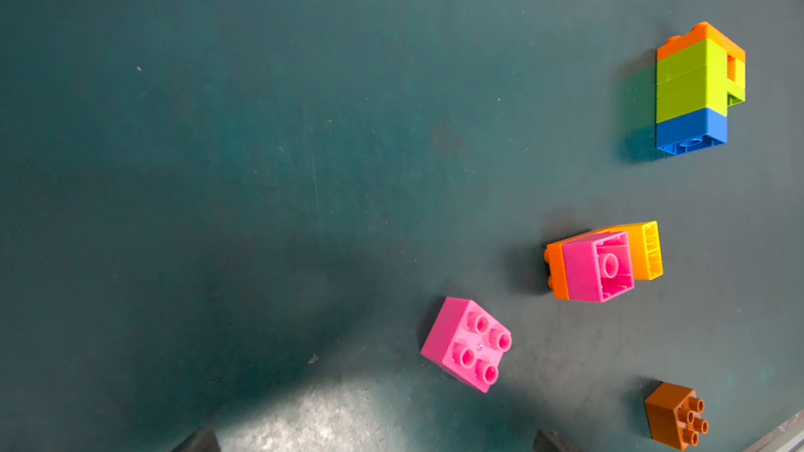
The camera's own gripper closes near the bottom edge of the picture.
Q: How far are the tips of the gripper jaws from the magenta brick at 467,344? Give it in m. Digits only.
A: 0.071
